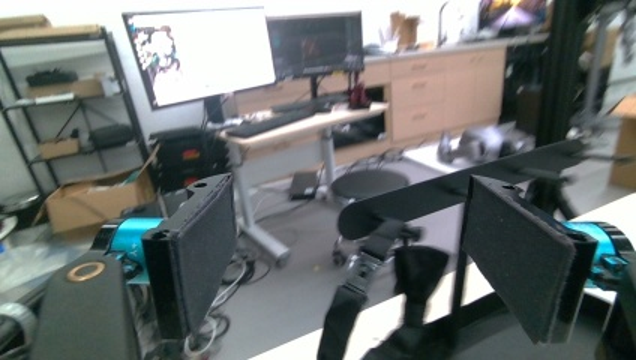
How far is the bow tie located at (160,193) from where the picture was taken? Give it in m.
I can't tell, because I don't see any bow tie.
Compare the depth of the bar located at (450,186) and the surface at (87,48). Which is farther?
It would be the surface at (87,48).
